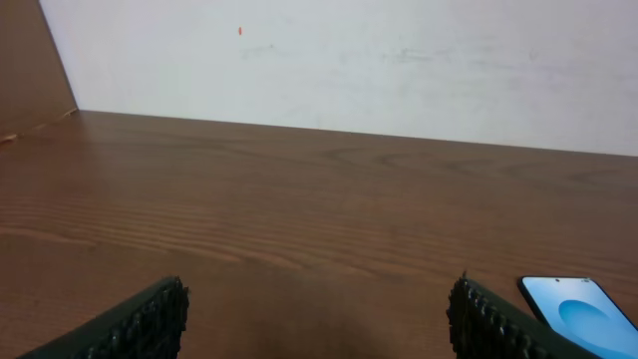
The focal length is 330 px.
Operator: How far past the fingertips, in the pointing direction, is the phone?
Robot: That'd be 13.7 centimeters.
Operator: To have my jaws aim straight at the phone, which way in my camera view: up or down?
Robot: Down, in its own frame.
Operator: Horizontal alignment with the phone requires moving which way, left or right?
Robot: Looks like right.
